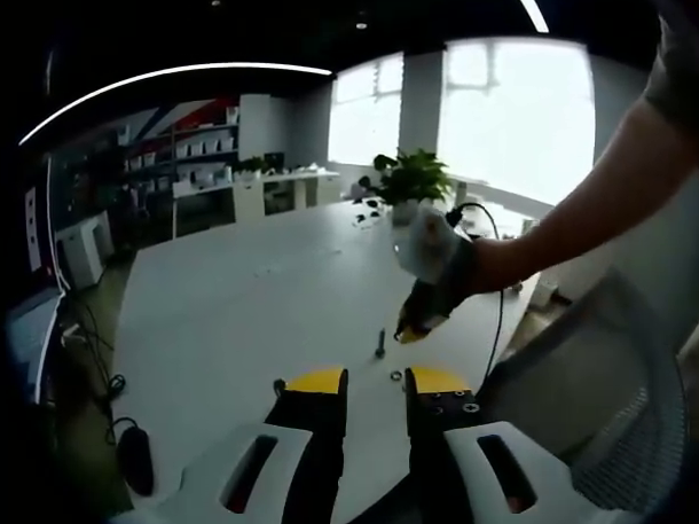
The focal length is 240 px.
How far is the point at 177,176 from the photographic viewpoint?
430.8cm

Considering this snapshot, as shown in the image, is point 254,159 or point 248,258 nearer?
point 248,258

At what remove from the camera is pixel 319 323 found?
1.559 feet

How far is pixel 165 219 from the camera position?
12.306 ft

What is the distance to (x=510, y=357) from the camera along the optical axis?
35.0 centimetres

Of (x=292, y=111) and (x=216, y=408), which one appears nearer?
(x=216, y=408)

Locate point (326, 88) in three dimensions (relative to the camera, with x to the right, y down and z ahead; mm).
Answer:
(-591, -3664, 4212)

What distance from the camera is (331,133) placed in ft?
14.57

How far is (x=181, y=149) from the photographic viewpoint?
4.08m

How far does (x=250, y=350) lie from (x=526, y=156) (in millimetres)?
2810

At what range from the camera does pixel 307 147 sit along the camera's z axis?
16.955 feet

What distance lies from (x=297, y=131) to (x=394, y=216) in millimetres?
5467

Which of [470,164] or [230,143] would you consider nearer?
[470,164]

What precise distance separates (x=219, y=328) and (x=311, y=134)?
18.007 ft

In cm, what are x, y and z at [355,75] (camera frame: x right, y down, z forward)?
(2.4, -345.6, 353.8)

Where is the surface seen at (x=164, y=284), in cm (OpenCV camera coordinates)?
(-56.3, 6.7, 57.6)

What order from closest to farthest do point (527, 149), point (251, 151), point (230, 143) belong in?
1. point (527, 149)
2. point (230, 143)
3. point (251, 151)

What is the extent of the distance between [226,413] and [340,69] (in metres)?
5.33

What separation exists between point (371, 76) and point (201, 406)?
4.55 meters

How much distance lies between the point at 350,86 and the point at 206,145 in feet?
11.27

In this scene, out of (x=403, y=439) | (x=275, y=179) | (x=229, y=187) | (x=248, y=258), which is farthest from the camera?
(x=275, y=179)

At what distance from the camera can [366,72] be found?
131.37 inches

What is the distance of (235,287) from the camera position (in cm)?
58.8
